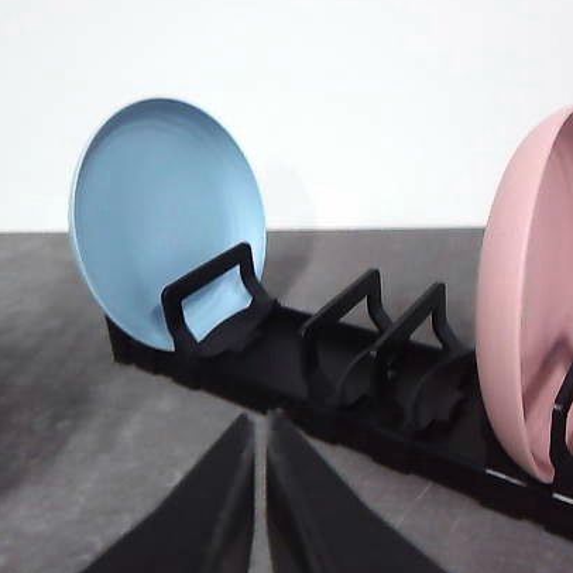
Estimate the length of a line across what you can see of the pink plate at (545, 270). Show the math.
Real size ≈ 17.6 cm
Opposite edges: (526, 470), (559, 111)
Size in pixels = √((559 − 526)² + (470 − 111)²) = 361 px
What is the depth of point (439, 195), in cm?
72.1
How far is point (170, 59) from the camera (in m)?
0.721
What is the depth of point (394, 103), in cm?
68.8
